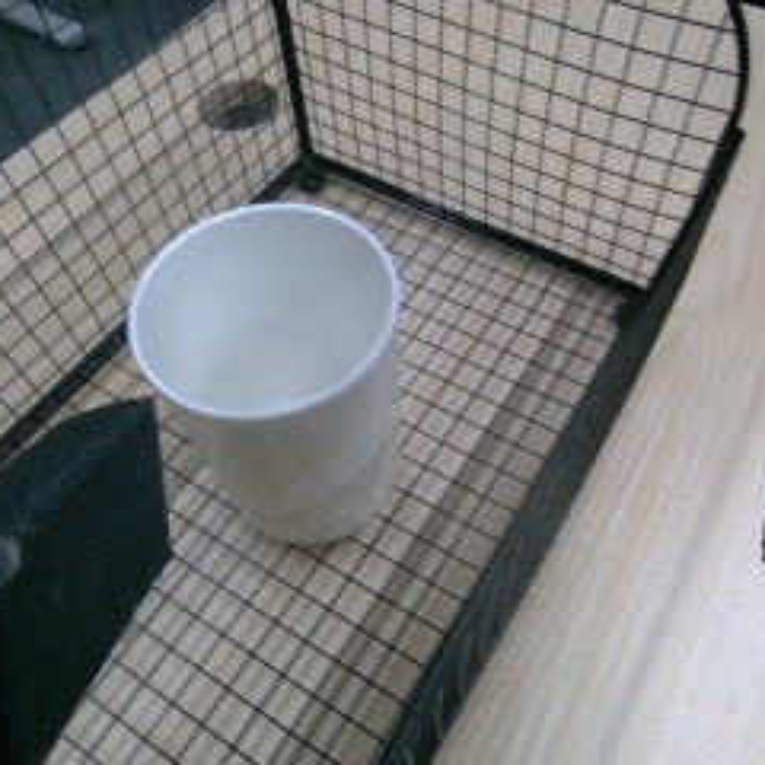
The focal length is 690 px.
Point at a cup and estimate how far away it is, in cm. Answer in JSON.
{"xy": [266, 298], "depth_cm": 23.4}
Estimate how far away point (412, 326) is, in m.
0.31
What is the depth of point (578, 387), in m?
0.29
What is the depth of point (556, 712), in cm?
22.7
